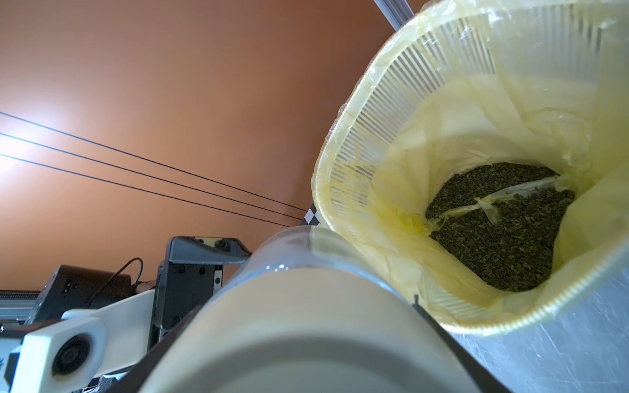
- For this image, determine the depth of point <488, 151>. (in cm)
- 35.9 centimetres
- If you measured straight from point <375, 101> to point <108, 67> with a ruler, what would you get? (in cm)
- 50.2 centimetres
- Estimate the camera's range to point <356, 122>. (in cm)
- 29.8 centimetres
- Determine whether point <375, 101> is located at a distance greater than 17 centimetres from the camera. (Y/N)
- Y
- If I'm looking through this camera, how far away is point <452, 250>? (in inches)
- 15.4 inches
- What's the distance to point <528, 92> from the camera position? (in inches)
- 8.5 inches
